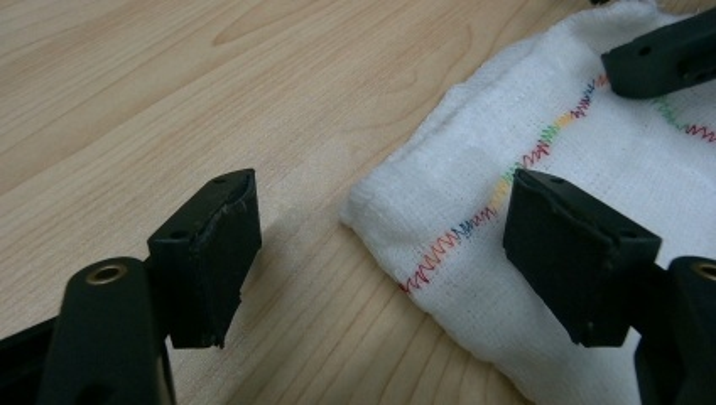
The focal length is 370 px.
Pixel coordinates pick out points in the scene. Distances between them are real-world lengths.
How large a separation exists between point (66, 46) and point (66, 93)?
23 millimetres

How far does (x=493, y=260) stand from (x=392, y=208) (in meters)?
0.028

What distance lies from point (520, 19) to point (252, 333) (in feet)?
0.541

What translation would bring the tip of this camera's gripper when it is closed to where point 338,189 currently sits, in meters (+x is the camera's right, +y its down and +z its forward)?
(-0.016, -0.006, 0.005)

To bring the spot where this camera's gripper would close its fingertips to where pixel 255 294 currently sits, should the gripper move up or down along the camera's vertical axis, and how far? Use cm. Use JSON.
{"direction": "down", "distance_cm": 2.3}

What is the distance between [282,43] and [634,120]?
0.418 ft

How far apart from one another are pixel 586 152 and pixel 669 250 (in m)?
0.033

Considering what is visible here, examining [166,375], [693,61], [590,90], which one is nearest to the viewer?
[166,375]

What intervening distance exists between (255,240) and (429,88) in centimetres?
8.5

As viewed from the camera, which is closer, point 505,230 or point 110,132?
point 505,230

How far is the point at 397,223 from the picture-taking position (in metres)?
0.087

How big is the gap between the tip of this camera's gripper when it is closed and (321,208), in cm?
2.1

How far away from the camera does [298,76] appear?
135 millimetres

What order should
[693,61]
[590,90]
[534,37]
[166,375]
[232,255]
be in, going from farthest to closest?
[534,37]
[590,90]
[693,61]
[232,255]
[166,375]

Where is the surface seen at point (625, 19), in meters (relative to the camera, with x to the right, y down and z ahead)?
(0.086, -0.059, 0.117)

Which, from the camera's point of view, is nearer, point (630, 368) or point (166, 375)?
point (166, 375)

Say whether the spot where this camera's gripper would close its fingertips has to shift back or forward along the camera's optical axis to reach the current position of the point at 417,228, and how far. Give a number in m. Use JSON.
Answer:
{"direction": "back", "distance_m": 0.025}

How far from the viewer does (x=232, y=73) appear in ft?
0.437

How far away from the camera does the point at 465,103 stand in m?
0.112

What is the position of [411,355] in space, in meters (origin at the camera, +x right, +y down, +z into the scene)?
(0.014, 0.041, 0.097)

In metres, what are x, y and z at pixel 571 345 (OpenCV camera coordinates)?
(0.047, 0.031, 0.080)

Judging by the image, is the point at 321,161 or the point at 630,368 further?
the point at 321,161

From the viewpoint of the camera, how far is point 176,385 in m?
0.090

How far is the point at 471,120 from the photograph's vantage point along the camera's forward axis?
105 mm

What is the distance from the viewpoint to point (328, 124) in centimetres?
12.7

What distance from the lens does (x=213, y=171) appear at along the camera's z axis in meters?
0.116

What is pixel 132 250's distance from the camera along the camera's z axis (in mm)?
103
